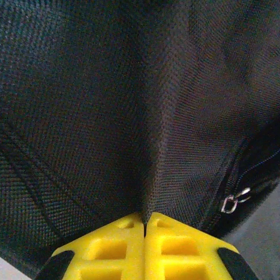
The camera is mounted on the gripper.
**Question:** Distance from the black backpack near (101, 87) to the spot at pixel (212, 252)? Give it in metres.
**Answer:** 0.062 m

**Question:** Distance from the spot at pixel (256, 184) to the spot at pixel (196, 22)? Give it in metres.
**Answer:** 0.096 m

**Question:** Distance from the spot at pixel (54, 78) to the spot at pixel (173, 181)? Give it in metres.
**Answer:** 0.067 m

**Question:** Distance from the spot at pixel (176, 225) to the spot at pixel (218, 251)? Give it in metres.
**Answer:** 0.019 m

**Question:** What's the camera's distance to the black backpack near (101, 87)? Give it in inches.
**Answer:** 3.2 in

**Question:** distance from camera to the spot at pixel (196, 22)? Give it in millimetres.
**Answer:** 87 mm

